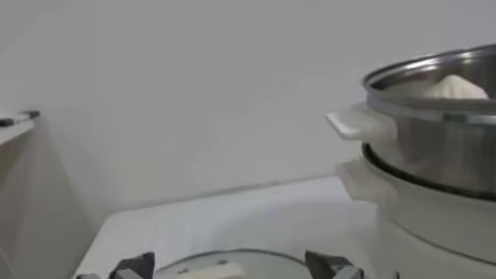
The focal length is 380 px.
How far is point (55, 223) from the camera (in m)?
0.777
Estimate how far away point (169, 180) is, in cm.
74.1
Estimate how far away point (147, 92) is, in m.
0.685
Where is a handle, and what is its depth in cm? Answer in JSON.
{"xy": [357, 122], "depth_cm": 34.1}
